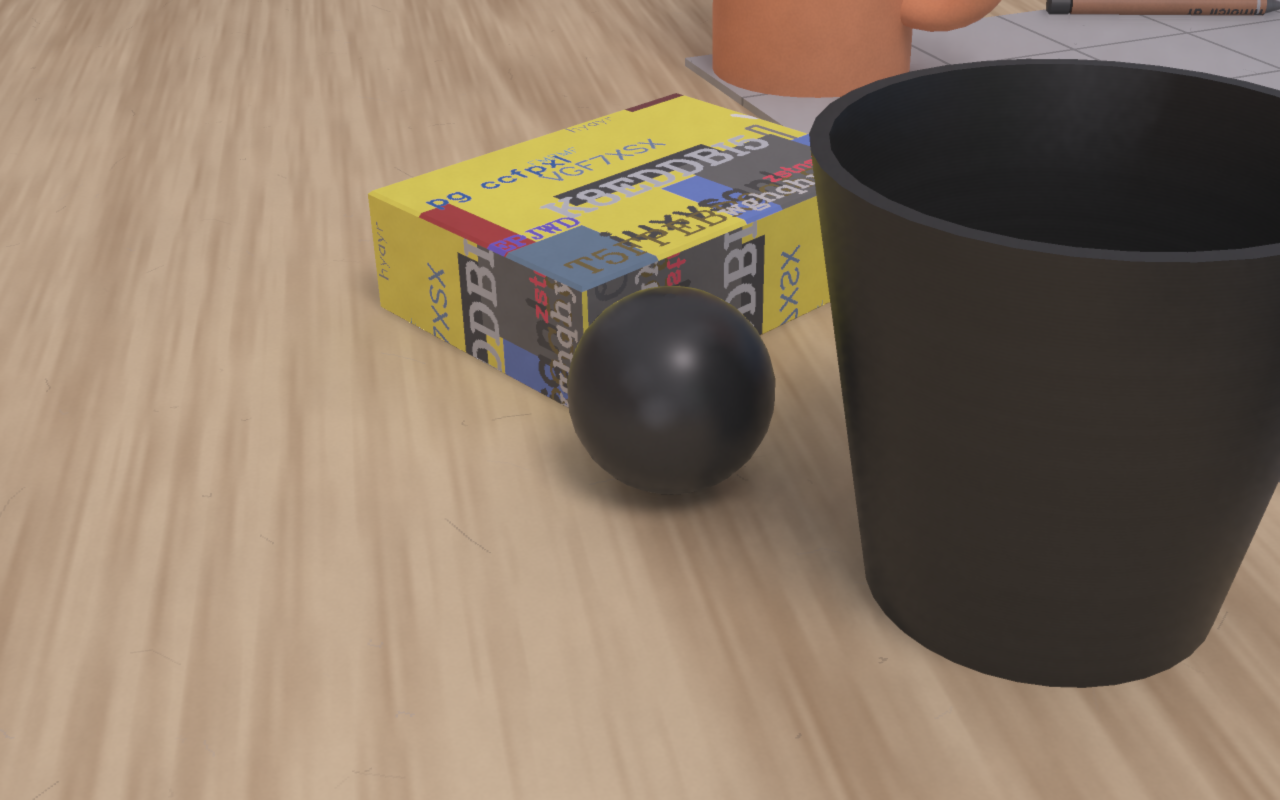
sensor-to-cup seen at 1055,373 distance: 19 cm
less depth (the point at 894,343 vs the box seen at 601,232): the point at 894,343
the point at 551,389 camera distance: 31 cm
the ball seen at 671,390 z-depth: 26 cm
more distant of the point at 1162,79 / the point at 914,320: the point at 1162,79
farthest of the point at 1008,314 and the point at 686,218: the point at 686,218
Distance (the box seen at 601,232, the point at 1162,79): 12 cm
